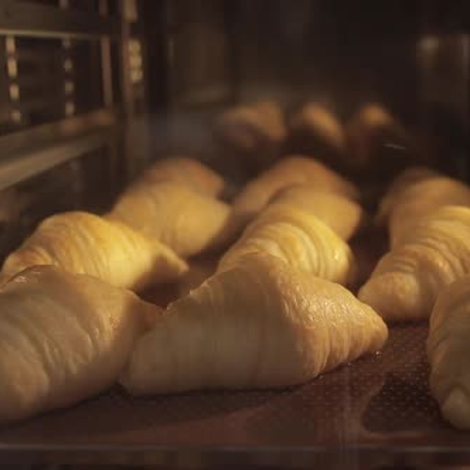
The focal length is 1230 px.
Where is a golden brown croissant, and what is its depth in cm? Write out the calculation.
Location: (252, 333)
Edge pixels: (130, 358), (371, 310)
Apparent span = sqrt((371 - 130)**2 + (358 - 310)**2) = 246 px
True span ~ 12.5 cm
Distance from the camera = focal length * true span / apparent span = 1230 * 12.5 / 246 = 62.5 cm
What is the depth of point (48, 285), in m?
0.62
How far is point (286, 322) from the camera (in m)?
0.63
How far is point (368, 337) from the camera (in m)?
0.67
